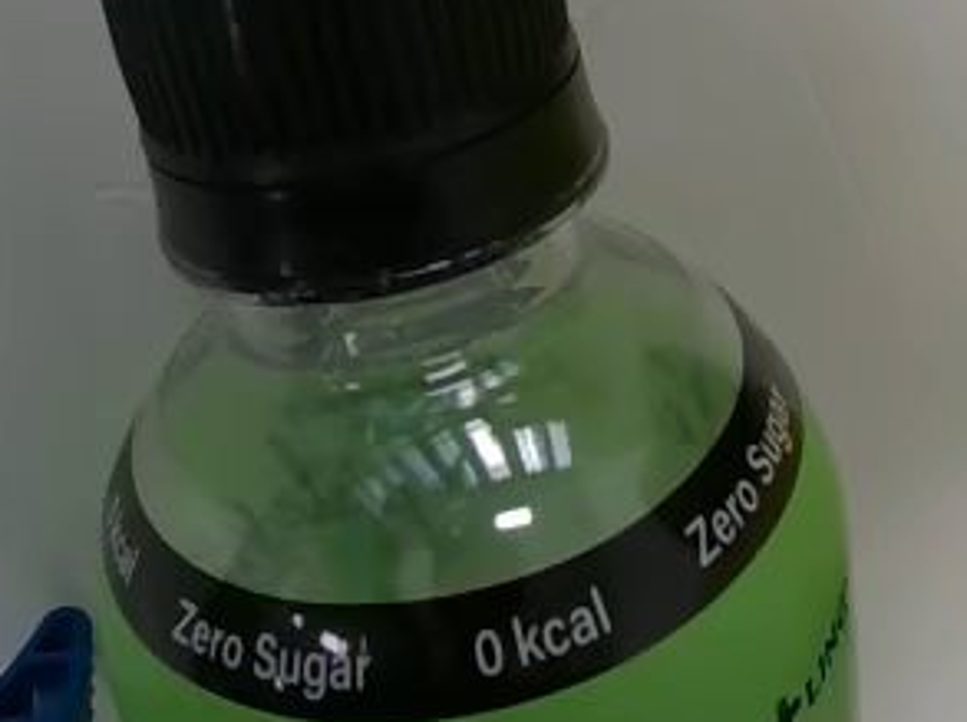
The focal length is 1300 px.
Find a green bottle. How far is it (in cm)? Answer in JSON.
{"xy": [493, 647], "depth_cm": 8.2}
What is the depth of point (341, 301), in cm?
8.4
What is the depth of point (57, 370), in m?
0.13
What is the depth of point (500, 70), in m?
0.08
